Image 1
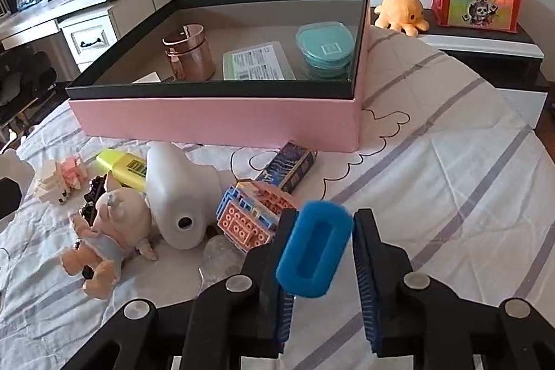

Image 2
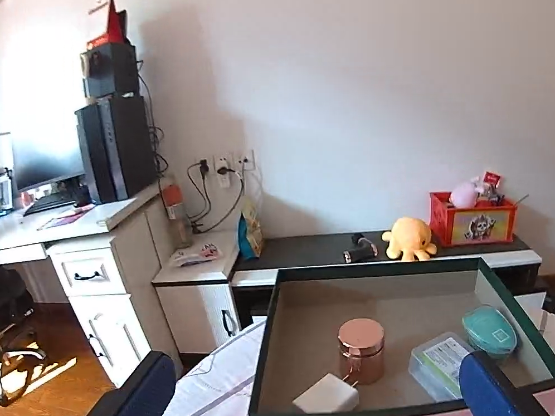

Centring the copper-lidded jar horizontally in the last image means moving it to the left.
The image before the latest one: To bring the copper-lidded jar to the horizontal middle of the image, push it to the right.
